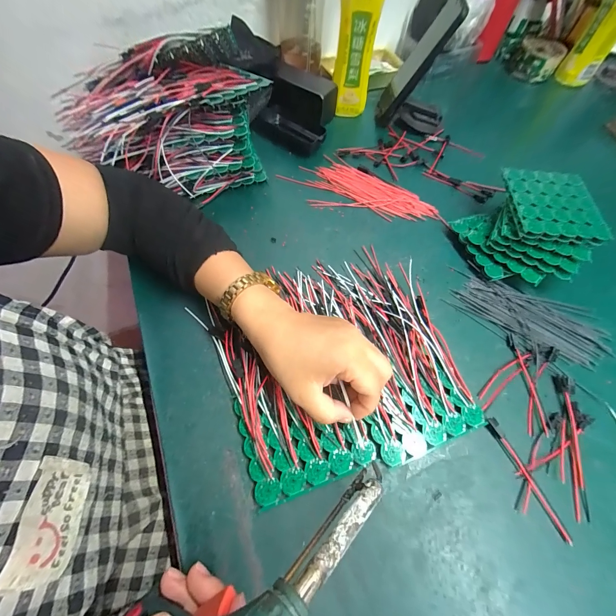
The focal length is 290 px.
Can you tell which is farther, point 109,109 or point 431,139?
point 431,139

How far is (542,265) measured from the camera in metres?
0.330

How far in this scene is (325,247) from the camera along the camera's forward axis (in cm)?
37.7

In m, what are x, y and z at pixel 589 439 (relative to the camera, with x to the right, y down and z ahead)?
(0.265, 0.123, 0.271)

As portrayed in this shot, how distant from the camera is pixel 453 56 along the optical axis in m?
0.573

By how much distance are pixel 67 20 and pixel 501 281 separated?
26.57 inches

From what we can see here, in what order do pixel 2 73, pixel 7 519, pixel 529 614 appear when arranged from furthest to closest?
pixel 2 73, pixel 529 614, pixel 7 519

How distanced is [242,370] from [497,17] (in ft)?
2.663

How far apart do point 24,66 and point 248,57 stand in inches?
13.23

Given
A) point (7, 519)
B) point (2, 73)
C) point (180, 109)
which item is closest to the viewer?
point (7, 519)

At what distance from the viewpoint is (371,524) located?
0.233 metres

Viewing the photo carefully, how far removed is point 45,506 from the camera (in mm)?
162

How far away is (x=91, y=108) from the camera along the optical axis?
0.330 meters

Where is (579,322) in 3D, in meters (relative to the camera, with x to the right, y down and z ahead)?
(0.313, 0.017, 0.332)

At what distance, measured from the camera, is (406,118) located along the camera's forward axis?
1.655ft

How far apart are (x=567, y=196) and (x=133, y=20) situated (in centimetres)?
64.1

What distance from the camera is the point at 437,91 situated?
585 millimetres

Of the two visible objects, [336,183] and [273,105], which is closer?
[336,183]

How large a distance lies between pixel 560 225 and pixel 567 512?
28.1 cm

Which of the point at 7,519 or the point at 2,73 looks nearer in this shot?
the point at 7,519

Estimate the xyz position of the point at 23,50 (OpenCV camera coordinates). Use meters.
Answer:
(-0.415, -0.375, 0.419)

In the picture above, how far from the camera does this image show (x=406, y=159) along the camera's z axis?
0.463 m

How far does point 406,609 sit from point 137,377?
0.350m
